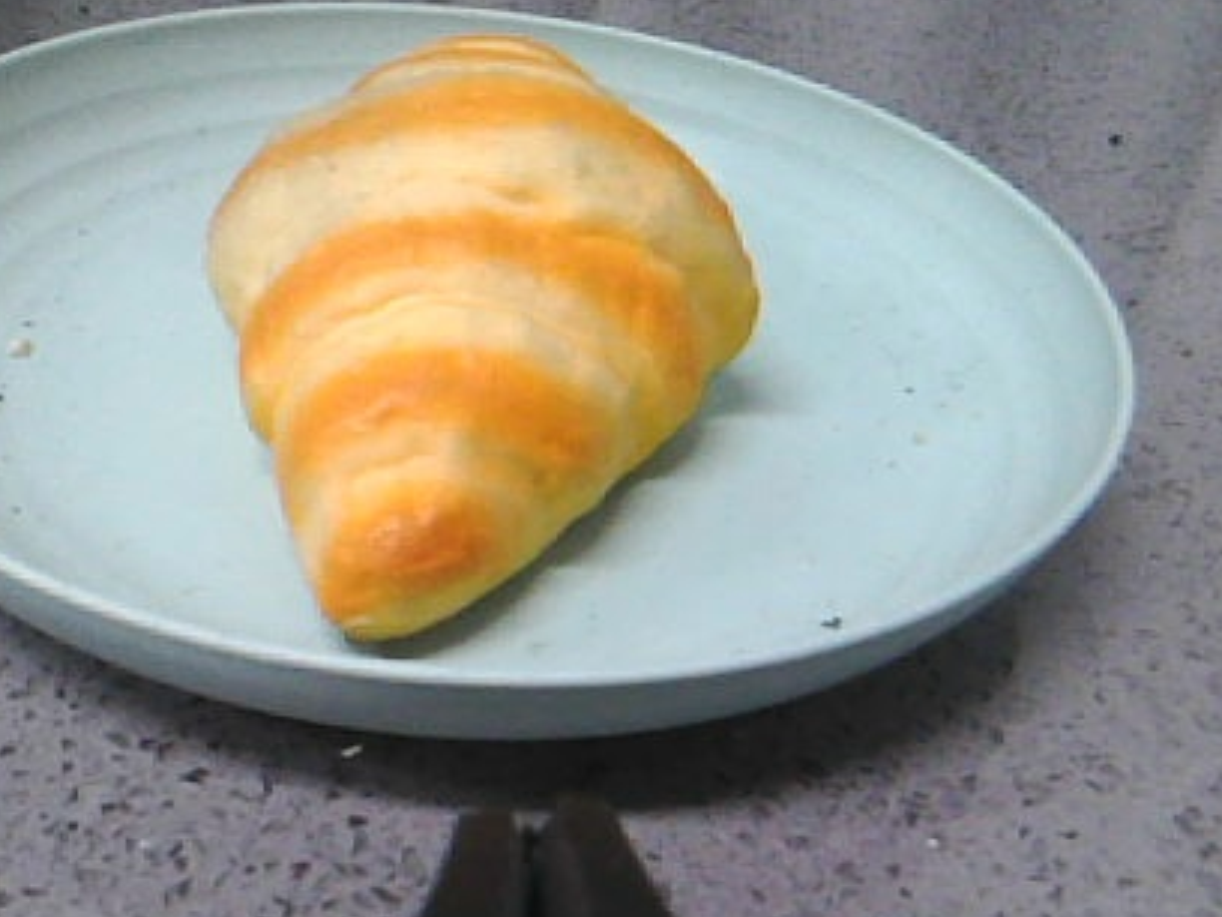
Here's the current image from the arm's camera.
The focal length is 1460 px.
[request] teleop here, will the bread fit between the pads at 0.05 metres open?
[reply] No
[request] Say the depth of the bread. [m]
[reply] 0.194 metres
